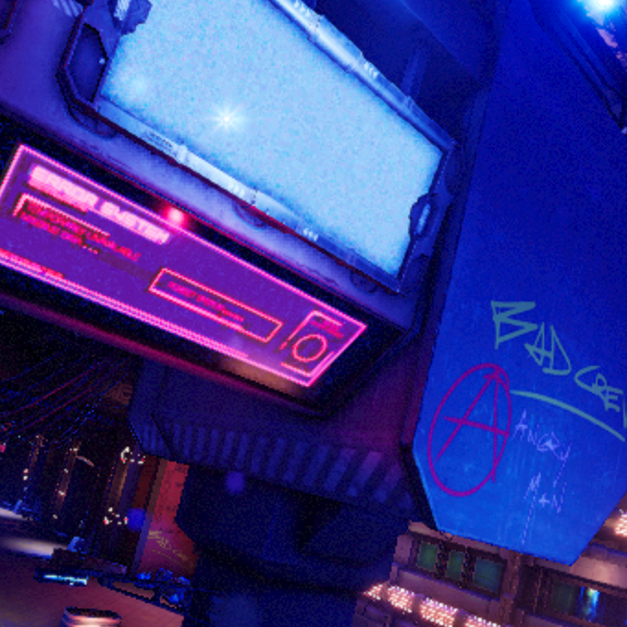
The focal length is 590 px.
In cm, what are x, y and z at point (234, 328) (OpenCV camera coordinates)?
(-82, 18, 590)

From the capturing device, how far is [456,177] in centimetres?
643

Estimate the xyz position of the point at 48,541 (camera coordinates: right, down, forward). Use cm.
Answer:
(-1780, 1532, 3579)

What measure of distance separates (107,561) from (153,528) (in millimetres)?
3163

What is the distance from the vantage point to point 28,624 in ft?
64.1

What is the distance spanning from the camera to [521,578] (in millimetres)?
20383

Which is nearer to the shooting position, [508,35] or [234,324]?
[234,324]

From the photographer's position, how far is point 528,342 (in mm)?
7677

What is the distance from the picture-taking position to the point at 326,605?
30.7 ft

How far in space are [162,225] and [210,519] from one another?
20.5ft

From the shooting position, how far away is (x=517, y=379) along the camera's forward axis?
7.48 meters

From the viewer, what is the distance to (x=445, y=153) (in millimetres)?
6309

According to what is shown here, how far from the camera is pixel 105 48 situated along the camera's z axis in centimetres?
408

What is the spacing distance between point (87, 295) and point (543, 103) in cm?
606

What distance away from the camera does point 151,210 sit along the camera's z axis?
4.86 metres

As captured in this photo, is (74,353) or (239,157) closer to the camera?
(239,157)

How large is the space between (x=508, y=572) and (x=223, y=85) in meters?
20.6

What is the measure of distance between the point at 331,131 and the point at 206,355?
94.4 inches

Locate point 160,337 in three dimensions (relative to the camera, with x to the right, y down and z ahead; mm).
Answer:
(-1515, 255, 5662)

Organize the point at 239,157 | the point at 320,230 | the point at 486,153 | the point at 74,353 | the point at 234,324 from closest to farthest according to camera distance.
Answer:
the point at 239,157, the point at 320,230, the point at 234,324, the point at 486,153, the point at 74,353

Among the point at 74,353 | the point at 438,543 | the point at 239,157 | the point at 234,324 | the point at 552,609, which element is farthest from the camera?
the point at 74,353

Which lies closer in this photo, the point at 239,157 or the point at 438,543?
the point at 239,157

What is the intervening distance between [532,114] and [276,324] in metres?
4.24
